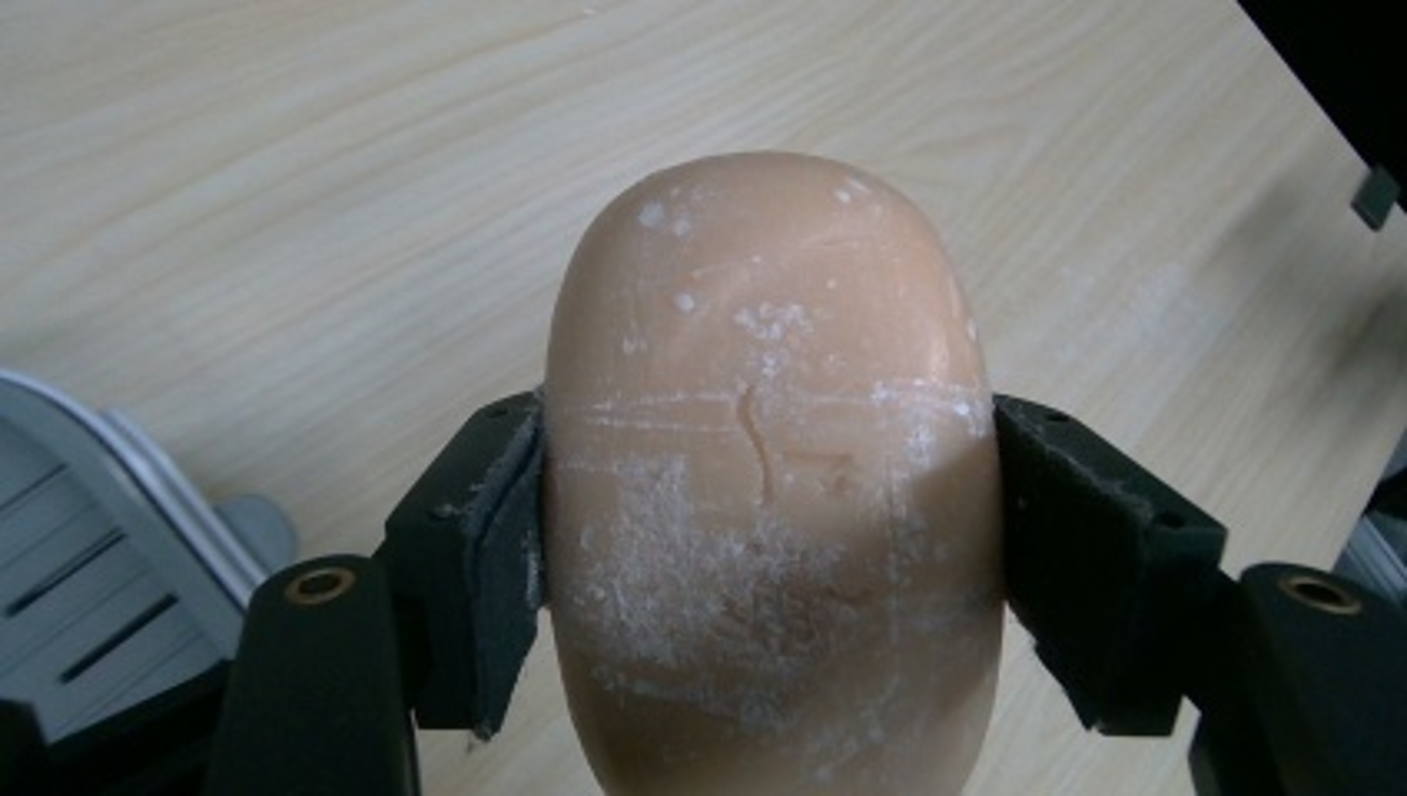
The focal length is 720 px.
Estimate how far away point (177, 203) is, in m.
0.199
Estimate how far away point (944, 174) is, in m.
0.299
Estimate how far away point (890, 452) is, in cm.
7.2
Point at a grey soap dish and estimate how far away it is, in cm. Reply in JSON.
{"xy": [134, 568], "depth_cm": 17.1}
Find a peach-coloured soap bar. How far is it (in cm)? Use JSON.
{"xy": [774, 502], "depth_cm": 7.1}
